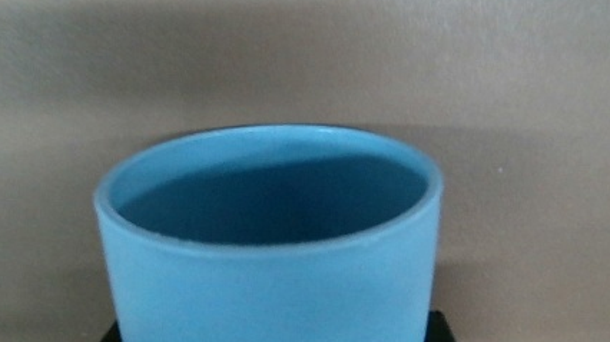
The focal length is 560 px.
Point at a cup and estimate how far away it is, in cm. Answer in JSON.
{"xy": [272, 248], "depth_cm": 9.9}
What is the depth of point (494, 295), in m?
0.17
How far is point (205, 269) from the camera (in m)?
0.10
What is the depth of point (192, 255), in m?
0.10
